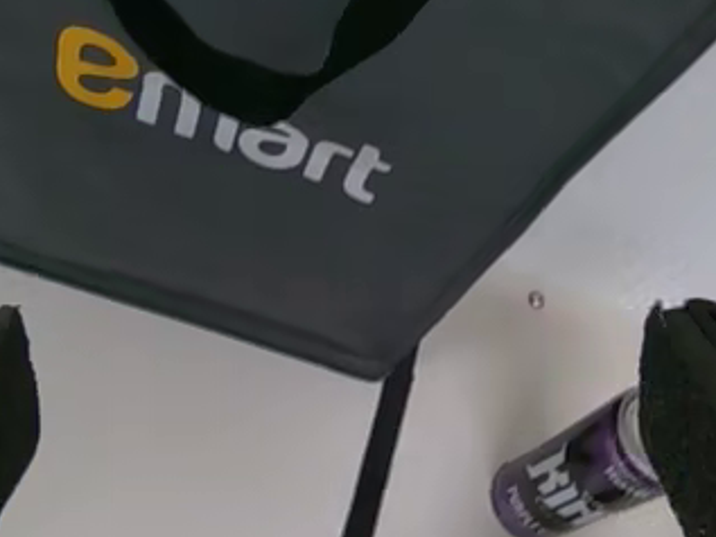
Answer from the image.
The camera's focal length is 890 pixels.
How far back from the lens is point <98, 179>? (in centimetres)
45.2 cm
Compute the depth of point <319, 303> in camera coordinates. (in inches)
20.4 in
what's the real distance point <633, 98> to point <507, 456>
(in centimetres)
33.0 cm
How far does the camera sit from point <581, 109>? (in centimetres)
33.5 cm
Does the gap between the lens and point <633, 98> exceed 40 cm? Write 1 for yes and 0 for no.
0
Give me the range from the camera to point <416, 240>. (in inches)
17.5 in
